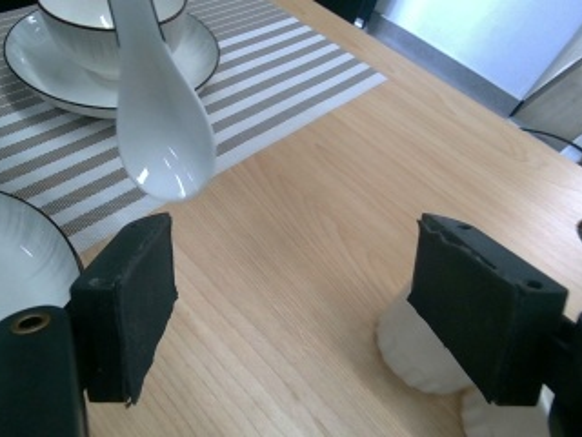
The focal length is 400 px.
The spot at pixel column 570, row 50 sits 154 centimeters from the camera.
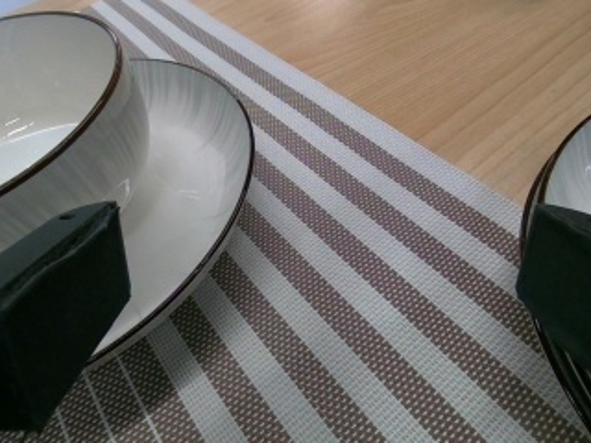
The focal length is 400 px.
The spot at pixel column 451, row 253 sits 16 centimeters from the camera.
